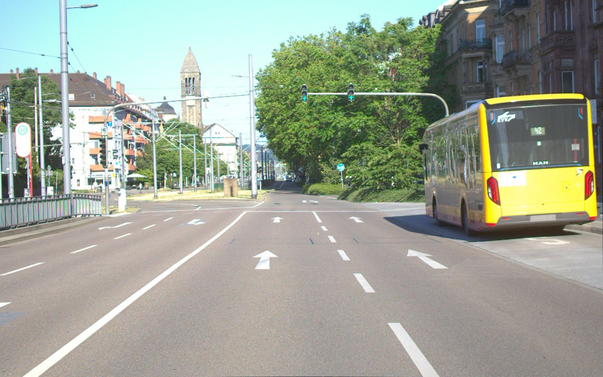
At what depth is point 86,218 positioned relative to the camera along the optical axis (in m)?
42.6

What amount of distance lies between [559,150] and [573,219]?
1.56m

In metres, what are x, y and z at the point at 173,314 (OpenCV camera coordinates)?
(-1.41, 1.44, 12.01)

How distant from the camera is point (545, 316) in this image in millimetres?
11654

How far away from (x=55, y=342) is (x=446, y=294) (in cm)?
570

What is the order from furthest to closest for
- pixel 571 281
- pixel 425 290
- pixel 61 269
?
pixel 61 269 > pixel 571 281 > pixel 425 290

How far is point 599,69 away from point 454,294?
44.5 metres

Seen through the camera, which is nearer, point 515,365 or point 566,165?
point 515,365

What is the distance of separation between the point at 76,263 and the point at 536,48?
53.4 m

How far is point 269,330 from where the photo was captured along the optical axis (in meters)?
10.8

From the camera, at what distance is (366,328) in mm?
10732

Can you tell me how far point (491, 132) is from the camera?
24.0 meters

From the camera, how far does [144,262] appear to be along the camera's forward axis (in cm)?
2049

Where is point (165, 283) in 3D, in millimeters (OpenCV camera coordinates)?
(-1928, 1417, 15478)

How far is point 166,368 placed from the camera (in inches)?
342

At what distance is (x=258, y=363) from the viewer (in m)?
8.85

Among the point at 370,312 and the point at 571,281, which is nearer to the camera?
the point at 370,312

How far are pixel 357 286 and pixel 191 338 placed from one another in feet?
16.9

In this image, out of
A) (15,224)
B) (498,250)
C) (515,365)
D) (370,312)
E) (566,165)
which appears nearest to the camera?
(515,365)

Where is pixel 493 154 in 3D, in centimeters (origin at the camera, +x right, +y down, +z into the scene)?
(434, -68, 2405)

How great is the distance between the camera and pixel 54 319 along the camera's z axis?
471 inches

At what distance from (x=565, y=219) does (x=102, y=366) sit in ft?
54.8
